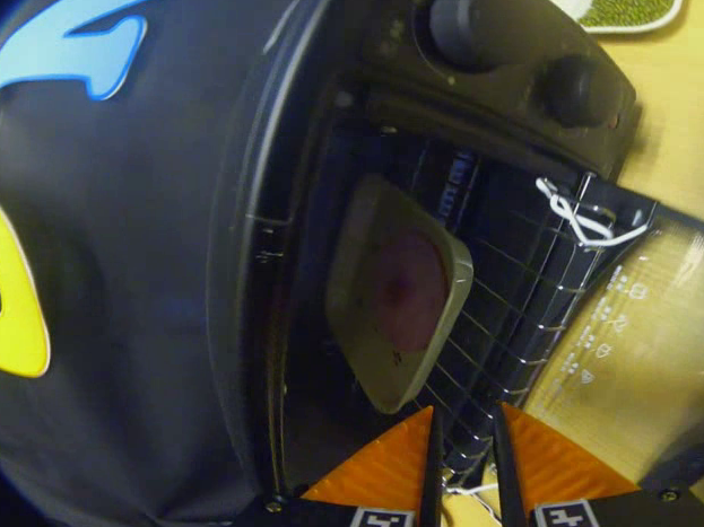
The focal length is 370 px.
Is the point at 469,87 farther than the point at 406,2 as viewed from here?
Yes

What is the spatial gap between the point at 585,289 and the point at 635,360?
76mm

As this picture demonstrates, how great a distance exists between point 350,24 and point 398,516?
14.3 centimetres

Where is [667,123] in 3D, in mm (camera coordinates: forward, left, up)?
(136, -177, 99)

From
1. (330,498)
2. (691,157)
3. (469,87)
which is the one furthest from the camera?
(691,157)

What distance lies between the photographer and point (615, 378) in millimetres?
168

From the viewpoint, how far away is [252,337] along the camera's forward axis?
0.386ft

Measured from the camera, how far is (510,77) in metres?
0.10

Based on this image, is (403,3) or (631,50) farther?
(631,50)

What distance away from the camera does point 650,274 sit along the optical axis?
153mm

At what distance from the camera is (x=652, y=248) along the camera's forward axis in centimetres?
15.2

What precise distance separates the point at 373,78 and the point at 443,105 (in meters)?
0.03

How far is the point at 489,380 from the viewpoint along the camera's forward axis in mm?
198

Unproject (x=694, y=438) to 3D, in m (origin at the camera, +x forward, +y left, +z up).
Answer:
(0.111, -0.183, -0.121)

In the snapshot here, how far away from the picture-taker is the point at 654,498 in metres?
0.04

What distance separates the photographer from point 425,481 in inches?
3.31

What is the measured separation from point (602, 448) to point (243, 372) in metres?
0.23

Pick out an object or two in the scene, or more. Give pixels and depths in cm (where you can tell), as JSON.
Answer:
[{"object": "wire rack", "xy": [510, 299]}, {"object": "pale plate", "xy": [397, 288]}, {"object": "black electric oven", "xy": [295, 130], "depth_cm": 9.1}]
